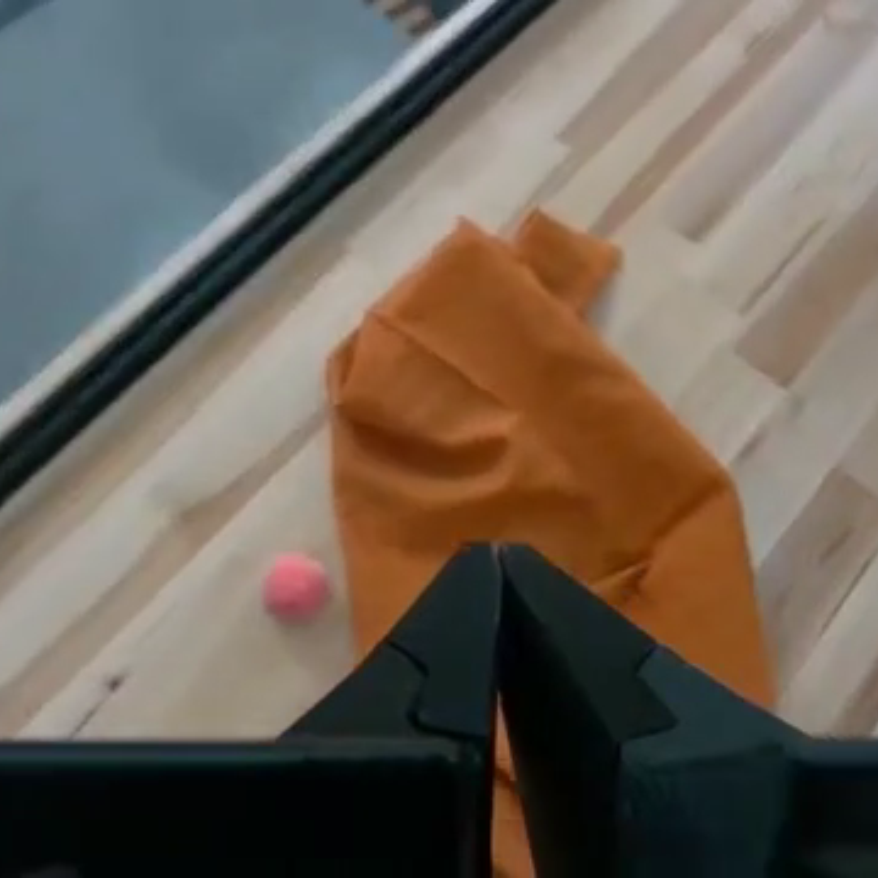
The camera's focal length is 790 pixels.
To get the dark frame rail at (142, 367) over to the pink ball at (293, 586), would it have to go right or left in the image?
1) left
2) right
2) right
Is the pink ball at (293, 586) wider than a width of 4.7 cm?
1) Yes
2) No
2) No
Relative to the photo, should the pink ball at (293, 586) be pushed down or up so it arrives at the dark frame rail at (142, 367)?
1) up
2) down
1) up
